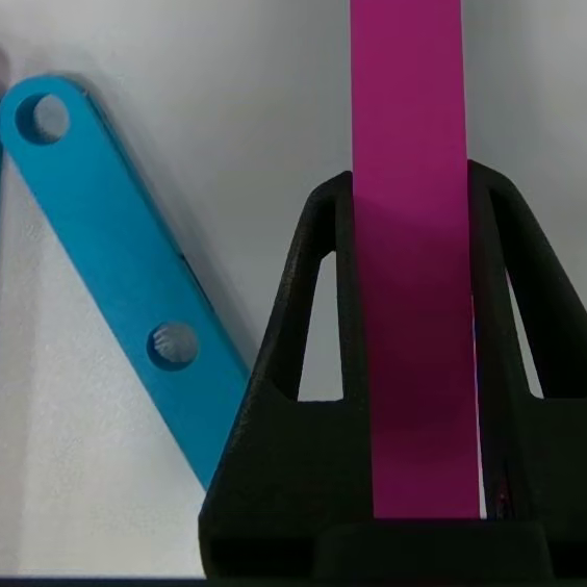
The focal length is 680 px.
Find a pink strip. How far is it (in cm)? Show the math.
Location: (407, 182)
Opposite edges: (353, 187), (468, 182)
Size in the image = √((468 - 353)² + (187 - 182)²) = 115 px
Actual size ≈ 2.0 cm
Depth = focal length × actual size / size in the image = 680 × 2.0 / 115 = 11.8 cm
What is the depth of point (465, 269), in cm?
11.7
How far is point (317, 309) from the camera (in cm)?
14.3
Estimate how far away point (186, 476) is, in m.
0.140
